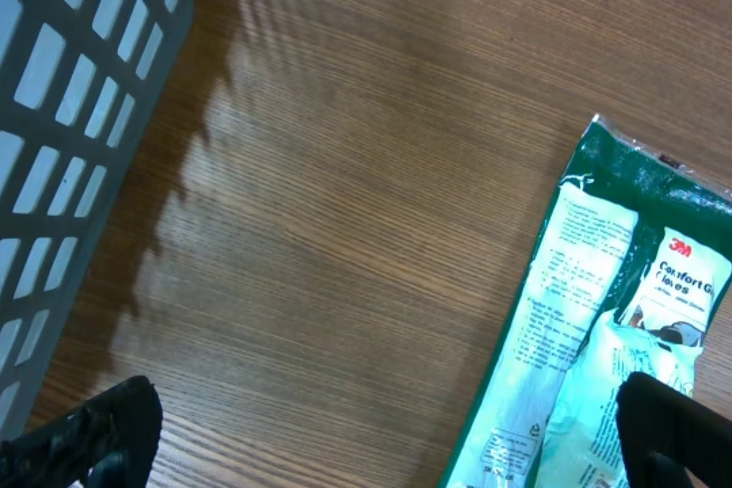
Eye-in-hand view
Query: How far left/right must the TCP travel to sit in line with the long green packet seen at x=635, y=210? Measure in centimetres. Reply in plain English.
Result: Roughly 15.7 cm to the right for the long green packet seen at x=635, y=210.
Query: how far ahead along the gripper direction is the long green packet seen at x=635, y=210
Measure in centimetres. Reply in plain English.
Result: Roughly 19.0 cm.
